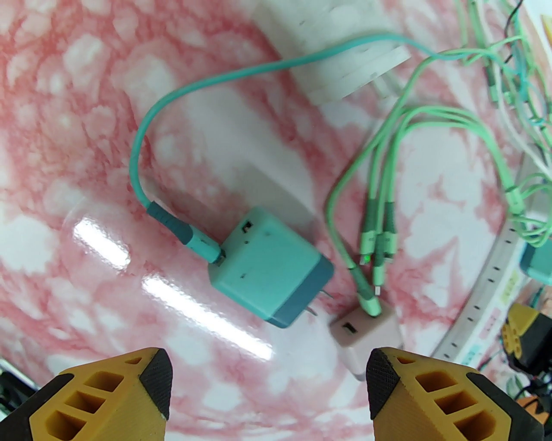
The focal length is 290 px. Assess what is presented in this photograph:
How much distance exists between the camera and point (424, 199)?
0.173 m

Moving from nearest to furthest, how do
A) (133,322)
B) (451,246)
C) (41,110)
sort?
(41,110)
(133,322)
(451,246)

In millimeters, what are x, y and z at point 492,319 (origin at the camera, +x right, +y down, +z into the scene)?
(226, 98, 208)

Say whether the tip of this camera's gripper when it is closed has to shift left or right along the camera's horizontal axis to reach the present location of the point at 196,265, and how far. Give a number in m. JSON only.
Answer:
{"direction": "left", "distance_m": 0.030}

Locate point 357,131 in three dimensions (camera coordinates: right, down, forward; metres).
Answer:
(0.048, -0.048, 0.146)

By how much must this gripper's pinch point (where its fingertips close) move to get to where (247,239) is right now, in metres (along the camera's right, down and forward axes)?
(-0.003, -0.038, 0.027)

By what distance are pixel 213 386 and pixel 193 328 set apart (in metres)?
0.051

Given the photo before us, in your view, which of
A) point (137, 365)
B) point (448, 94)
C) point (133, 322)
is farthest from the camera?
point (448, 94)

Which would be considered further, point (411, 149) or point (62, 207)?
point (411, 149)

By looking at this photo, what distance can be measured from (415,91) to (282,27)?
0.332 feet

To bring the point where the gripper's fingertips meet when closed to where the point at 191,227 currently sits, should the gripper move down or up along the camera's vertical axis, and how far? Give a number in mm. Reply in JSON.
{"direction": "up", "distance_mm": 43}

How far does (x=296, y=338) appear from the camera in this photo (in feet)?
0.559

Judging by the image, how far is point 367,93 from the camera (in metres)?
0.141

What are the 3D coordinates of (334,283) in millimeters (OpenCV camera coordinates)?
(40, 36, 167)

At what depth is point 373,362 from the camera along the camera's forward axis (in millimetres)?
88

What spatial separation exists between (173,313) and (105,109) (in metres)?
0.108

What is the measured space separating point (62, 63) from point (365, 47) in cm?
13.9

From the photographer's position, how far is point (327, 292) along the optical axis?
0.166 metres

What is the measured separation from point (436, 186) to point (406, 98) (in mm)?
64

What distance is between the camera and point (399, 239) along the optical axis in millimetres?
174

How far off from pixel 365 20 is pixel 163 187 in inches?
4.70

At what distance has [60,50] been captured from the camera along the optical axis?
9.0 centimetres

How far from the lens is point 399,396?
0.065 m

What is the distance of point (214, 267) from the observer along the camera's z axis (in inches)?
4.94

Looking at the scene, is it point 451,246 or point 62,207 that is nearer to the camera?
point 62,207

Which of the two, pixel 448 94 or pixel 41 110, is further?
pixel 448 94

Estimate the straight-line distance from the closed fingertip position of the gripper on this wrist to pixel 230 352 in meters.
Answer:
0.076
